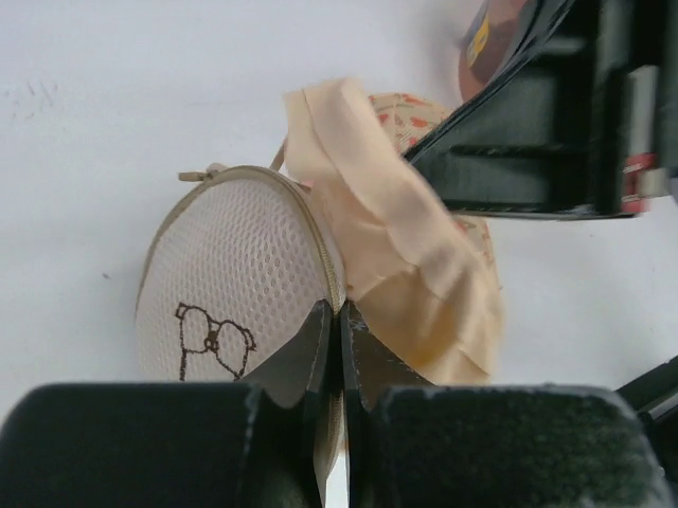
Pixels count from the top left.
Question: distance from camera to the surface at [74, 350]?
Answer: Estimated at 32.7 cm.

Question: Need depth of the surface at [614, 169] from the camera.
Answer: About 14.1 cm from the camera.

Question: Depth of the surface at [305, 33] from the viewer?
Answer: Looks like 53.8 cm.

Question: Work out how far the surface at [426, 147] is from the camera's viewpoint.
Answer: 15.9 cm from the camera.

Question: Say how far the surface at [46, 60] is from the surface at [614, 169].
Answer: 50.5 cm

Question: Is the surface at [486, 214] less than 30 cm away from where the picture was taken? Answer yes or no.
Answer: yes

